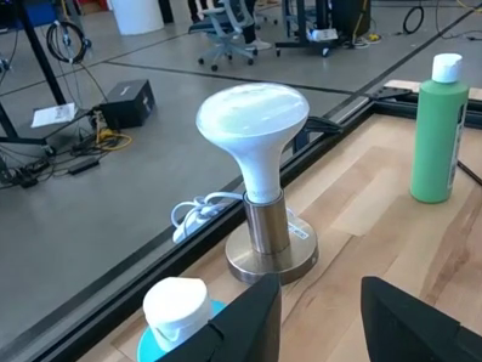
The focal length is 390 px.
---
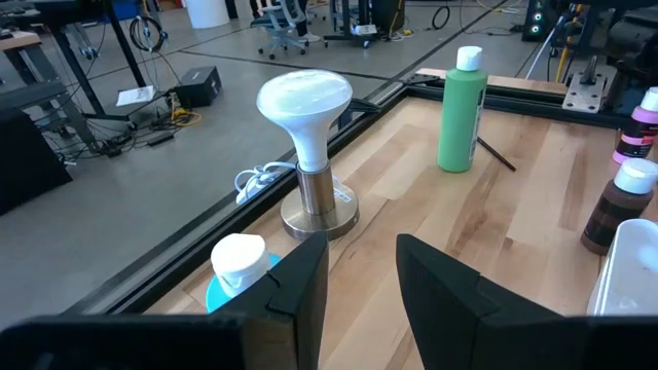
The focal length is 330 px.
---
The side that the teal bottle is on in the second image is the right.
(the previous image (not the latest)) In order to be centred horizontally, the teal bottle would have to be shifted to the left.
